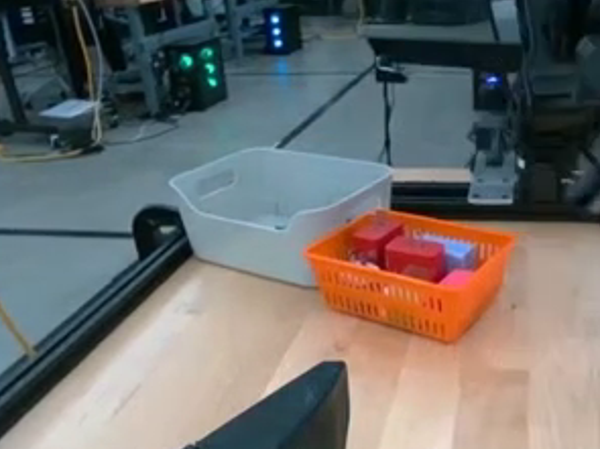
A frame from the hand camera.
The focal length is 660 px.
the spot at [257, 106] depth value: 4967 mm
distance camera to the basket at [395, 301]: 516 mm
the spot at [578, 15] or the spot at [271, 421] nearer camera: the spot at [271, 421]
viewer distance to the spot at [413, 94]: 4244 mm
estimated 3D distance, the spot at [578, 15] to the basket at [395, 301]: 277 mm
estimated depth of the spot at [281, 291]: 623 mm
